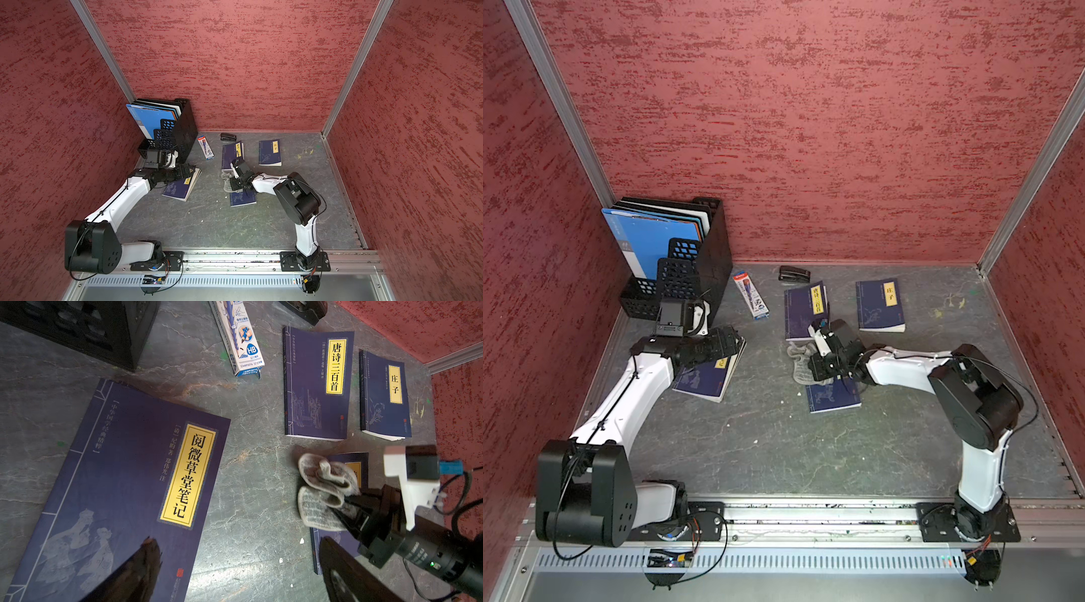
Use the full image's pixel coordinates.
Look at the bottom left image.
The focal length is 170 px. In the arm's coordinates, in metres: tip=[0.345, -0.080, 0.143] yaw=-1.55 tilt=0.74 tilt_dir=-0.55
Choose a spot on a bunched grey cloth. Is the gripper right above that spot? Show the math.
Bunched grey cloth: pixel (321, 488)
Going straight down, the gripper lands at: (203, 515)
Offset right in the picture ≈ 0.189 m
Offset up in the picture ≈ 0.016 m
Picture right, in the arm's axes = (cos(yaw), sin(yaw)) = (cos(-1.55), sin(-1.55)) = (0.021, -1.000)
Picture up, in the arm's axes = (-sin(yaw), cos(yaw)) = (1.000, 0.021)
Move = offset right · picture right + offset up · picture up = 0.189 · (0.021, -1.000) + 0.016 · (1.000, 0.021) = (0.020, -0.189) m
Target = tip + move = (0.345, -0.080) + (0.020, -0.189) = (0.365, -0.269) m
Length of the move = √(0.020² + (-0.189)²) = 0.190 m
Lined up (within 0.02 m)? 0.190 ≥ 0.02, so no
